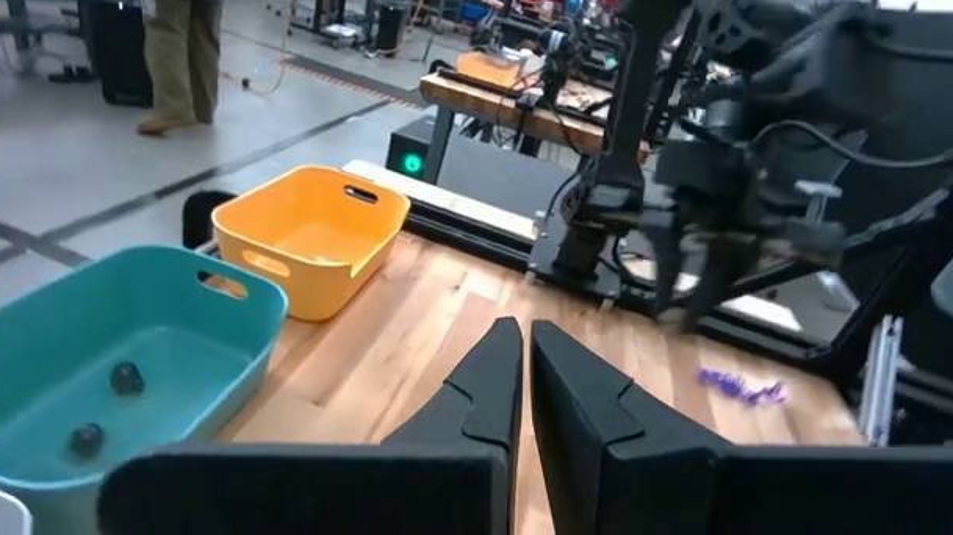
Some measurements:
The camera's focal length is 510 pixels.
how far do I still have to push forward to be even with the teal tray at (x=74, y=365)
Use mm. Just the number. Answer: 224
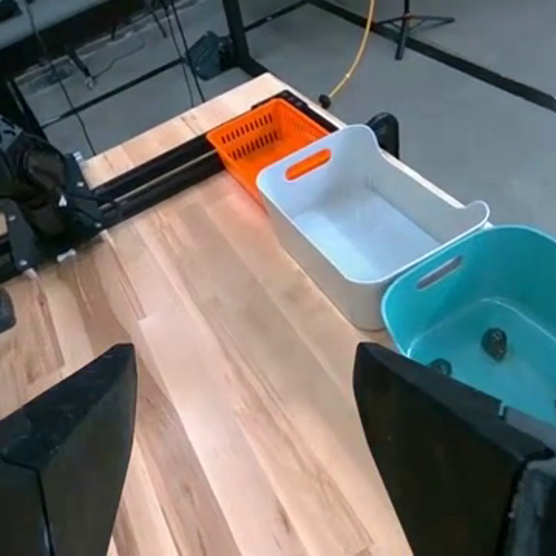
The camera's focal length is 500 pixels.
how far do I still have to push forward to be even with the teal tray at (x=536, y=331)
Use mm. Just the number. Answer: 276
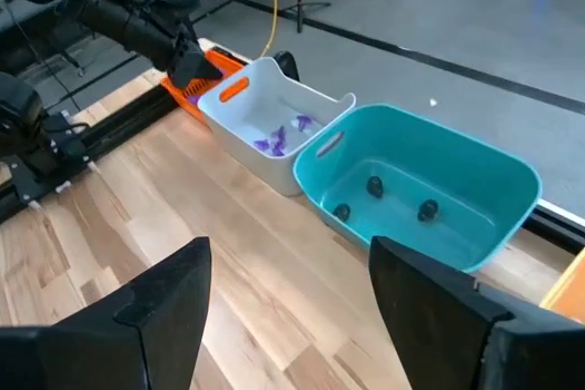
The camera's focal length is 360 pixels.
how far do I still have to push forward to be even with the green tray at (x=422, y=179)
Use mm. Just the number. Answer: 306
